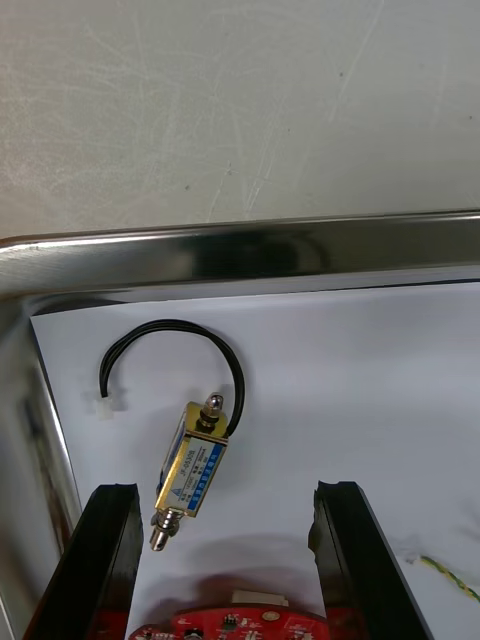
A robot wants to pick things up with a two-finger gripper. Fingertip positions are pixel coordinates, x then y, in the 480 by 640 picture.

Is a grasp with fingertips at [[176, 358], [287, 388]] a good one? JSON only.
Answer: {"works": false, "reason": "slips"}

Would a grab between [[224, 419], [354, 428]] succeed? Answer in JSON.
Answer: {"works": false, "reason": "finger_hits_object"}

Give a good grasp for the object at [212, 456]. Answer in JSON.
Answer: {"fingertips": [[147, 405], [267, 437]]}

